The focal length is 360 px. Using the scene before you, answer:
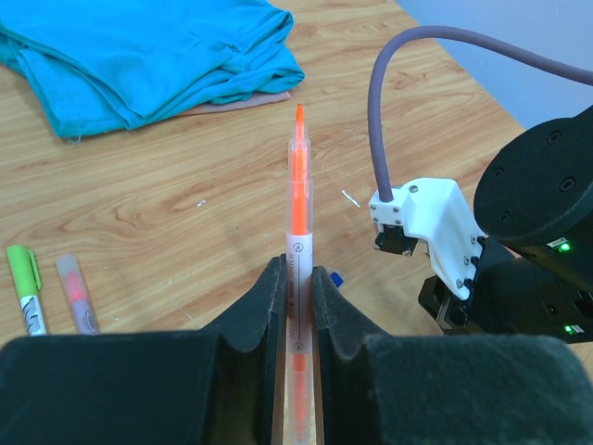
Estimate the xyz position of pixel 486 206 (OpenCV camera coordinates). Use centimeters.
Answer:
(8.4, -0.9, 16.3)

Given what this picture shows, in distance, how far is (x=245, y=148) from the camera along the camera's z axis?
38.2cm

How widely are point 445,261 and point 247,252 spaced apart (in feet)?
0.564

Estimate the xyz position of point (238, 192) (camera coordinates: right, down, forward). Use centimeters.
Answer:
(-6.2, -3.2, 35.2)

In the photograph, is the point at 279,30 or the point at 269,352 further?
the point at 279,30

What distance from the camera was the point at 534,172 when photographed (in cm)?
14.8

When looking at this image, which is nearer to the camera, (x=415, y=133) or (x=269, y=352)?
(x=269, y=352)

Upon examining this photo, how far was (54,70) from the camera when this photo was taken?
0.315m

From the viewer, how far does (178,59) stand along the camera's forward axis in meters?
0.371

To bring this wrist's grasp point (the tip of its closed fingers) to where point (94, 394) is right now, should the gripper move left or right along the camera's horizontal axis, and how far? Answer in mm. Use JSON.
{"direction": "left", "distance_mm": 18}

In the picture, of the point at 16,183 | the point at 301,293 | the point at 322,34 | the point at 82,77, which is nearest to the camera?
the point at 301,293

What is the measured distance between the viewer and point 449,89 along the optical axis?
56.8 centimetres

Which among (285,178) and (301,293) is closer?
(301,293)

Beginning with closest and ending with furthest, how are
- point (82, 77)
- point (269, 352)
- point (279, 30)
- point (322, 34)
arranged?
1. point (269, 352)
2. point (82, 77)
3. point (279, 30)
4. point (322, 34)

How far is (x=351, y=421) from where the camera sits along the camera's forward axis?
4.7 centimetres

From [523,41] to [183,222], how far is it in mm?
602

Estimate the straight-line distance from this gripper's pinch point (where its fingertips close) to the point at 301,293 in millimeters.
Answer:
18

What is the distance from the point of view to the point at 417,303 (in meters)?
0.349

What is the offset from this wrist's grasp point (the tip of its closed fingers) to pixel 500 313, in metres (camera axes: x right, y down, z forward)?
(0.124, 0.036, 0.074)

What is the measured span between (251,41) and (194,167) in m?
0.184

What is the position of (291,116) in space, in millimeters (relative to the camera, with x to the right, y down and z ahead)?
(-13, -130, 429)

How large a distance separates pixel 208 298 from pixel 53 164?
0.181 metres

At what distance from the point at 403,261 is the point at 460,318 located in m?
0.148

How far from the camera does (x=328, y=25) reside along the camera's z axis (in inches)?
21.92

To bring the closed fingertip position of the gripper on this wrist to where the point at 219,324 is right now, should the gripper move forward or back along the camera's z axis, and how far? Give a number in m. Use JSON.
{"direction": "back", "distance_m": 0.064}

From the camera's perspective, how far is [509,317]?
21.9 cm

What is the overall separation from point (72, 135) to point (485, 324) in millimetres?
356
